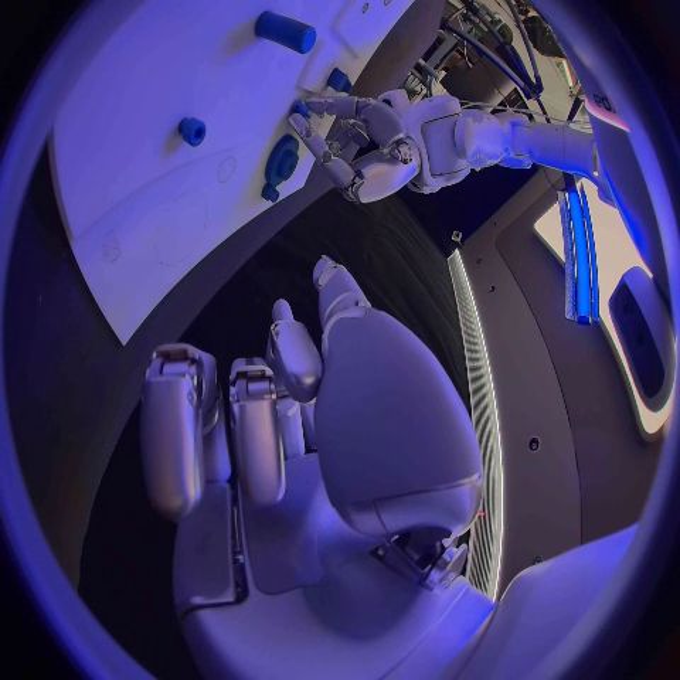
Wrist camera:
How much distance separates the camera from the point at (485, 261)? I'd estimate 183.3 cm.
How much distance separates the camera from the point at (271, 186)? I'd estimate 23.1 cm.
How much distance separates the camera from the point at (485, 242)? I'd estimate 191.3 cm.
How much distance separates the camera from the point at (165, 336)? I'd estimate 20.3 cm.
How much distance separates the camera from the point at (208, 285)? I'd estimate 27.0 cm.
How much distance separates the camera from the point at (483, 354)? I'd estimate 143.7 cm.
